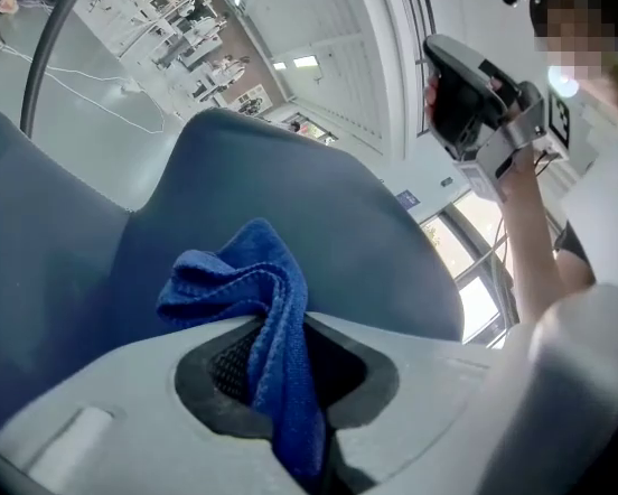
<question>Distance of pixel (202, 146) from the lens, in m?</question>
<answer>0.18</answer>
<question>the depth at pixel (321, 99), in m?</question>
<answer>3.64</answer>
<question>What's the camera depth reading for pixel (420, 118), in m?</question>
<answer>2.21</answer>
